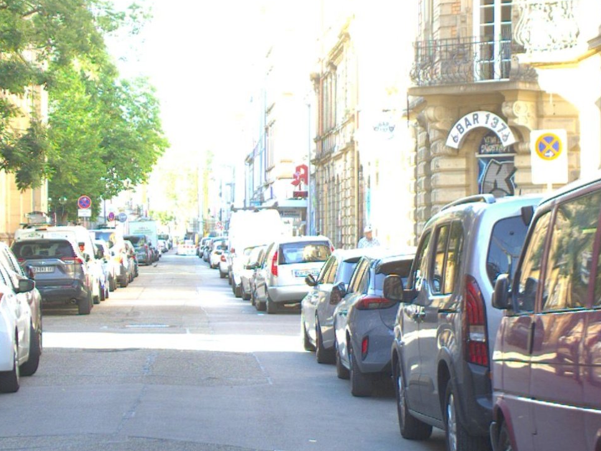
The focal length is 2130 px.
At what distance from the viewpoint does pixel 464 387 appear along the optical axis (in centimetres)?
1444

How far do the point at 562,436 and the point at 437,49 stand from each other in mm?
42276

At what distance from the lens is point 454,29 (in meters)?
46.8

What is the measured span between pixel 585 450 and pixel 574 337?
51cm

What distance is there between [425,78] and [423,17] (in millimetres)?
1566

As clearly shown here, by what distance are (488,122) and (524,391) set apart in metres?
33.5

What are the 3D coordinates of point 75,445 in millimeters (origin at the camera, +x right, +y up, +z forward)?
(-1635, -1588, 15407)

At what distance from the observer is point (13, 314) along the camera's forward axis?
67.7ft

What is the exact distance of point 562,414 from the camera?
9.87m

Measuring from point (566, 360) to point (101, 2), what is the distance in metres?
40.2

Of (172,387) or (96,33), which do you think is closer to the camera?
(172,387)

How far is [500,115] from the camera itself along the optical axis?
4443 cm

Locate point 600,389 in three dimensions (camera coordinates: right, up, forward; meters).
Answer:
(1.16, -0.63, 8.31)

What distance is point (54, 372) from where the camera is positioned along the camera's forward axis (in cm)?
2382

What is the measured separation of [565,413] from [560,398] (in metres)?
0.19

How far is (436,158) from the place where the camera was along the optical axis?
5204 centimetres

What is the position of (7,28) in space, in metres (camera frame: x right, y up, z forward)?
(-6.22, 4.14, 45.15)

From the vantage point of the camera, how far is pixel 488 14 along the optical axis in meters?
45.2

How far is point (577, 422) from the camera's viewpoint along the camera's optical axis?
381 inches
